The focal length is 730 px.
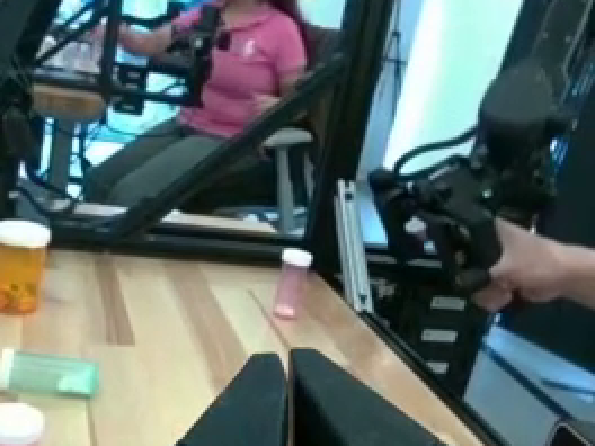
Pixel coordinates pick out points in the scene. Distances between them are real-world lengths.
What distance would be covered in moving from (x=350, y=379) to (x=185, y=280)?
64.1 centimetres

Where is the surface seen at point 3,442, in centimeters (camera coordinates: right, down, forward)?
(-13.1, 9.8, 30.8)

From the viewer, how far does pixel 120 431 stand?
1.436ft

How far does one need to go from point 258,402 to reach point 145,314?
55.5 cm

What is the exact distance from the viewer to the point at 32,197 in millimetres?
745

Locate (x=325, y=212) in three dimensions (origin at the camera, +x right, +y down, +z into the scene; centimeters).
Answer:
(2.8, -1.1, 82.6)

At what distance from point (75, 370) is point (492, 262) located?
1.215ft

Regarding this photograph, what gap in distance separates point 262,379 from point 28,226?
53.1cm

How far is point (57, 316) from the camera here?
22.70 inches

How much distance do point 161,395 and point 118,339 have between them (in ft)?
0.28

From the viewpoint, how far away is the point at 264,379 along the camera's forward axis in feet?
0.30

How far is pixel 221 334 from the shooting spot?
0.61 metres

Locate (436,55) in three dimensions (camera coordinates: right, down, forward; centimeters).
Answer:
(74.6, -92.5, 419.5)

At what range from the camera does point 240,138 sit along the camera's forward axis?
30.12 inches

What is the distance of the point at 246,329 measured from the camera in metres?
0.64

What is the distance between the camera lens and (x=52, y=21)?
703mm

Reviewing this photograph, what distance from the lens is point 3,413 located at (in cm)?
32.1
